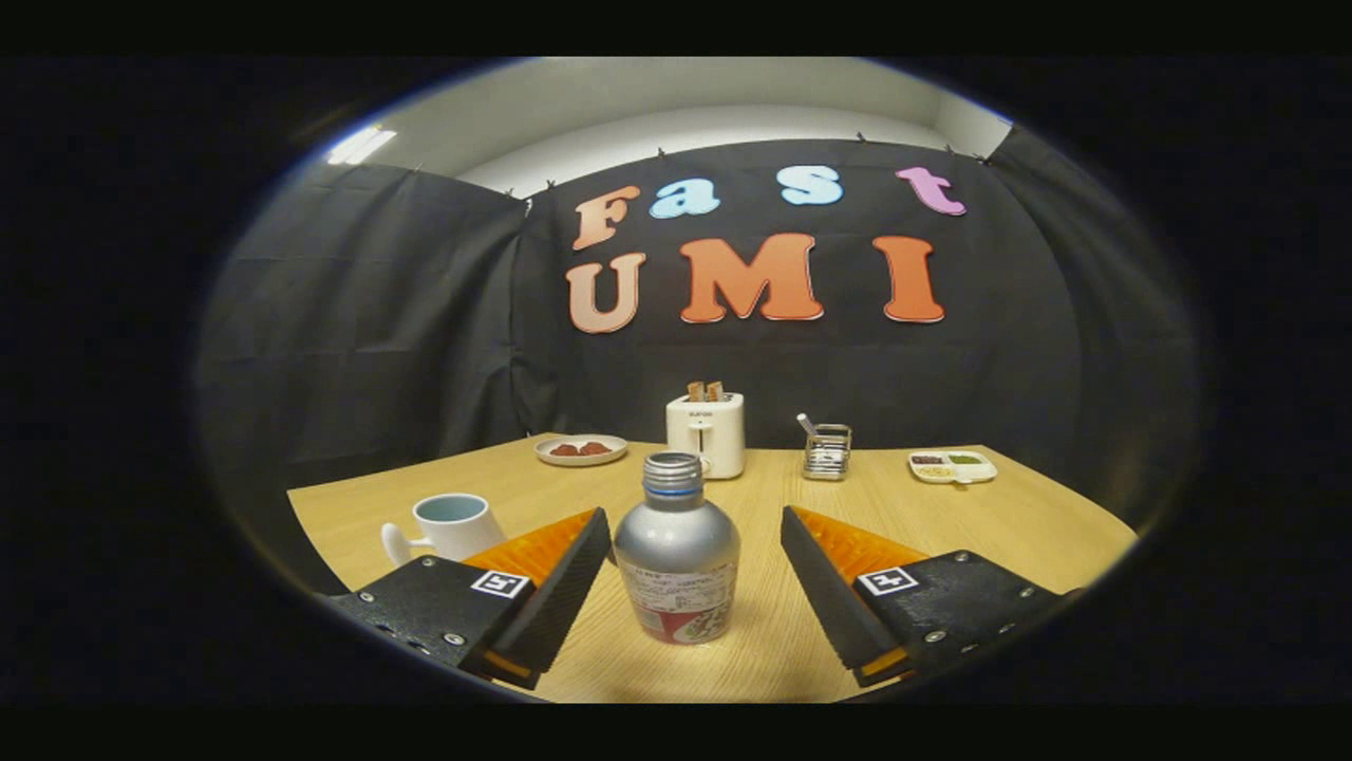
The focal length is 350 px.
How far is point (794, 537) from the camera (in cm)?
12.8
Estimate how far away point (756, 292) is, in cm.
78.2
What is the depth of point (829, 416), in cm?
76.0
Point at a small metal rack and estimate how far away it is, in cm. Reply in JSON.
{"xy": [826, 452], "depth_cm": 52.2}
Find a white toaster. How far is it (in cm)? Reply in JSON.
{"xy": [705, 433], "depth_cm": 54.5}
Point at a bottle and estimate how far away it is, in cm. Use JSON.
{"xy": [677, 550], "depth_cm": 14.6}
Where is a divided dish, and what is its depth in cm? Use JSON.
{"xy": [952, 466], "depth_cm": 44.5}
